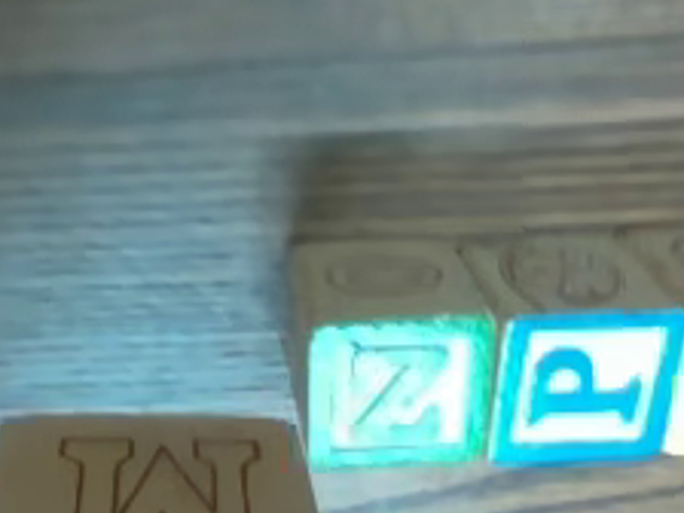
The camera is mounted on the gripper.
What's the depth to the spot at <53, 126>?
17.1 cm
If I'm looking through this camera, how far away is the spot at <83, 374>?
19.5 cm
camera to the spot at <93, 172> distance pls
17.6 cm
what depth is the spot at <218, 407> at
20.4 cm
